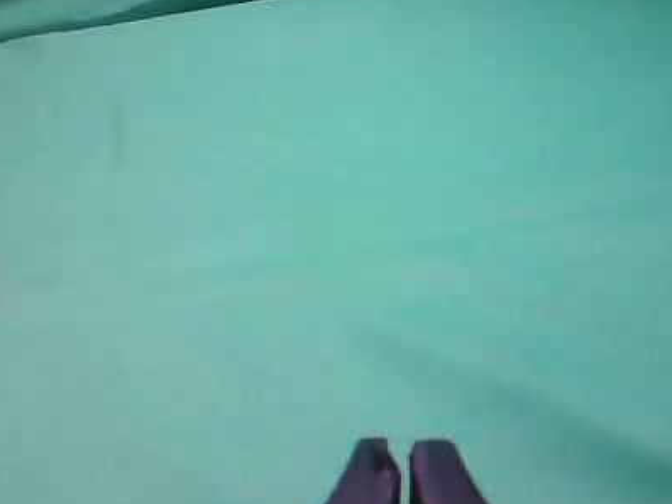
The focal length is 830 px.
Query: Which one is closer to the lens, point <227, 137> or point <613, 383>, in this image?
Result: point <613, 383>
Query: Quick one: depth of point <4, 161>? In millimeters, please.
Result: 532 millimeters
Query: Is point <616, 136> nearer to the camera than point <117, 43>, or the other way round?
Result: point <616, 136>
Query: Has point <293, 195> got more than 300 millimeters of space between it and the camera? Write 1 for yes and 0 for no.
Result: 1
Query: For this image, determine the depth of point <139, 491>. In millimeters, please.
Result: 304 millimeters
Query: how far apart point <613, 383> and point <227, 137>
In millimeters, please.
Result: 292 millimeters
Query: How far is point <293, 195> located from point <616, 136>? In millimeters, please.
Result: 178 millimeters
